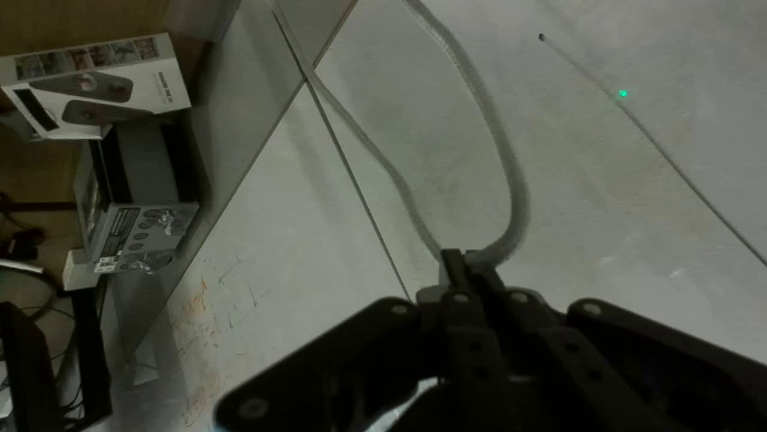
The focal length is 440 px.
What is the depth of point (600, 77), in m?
0.318
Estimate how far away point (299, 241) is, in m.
0.623
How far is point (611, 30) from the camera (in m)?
0.312
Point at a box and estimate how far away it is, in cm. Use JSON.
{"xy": [84, 87], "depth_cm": 66.9}
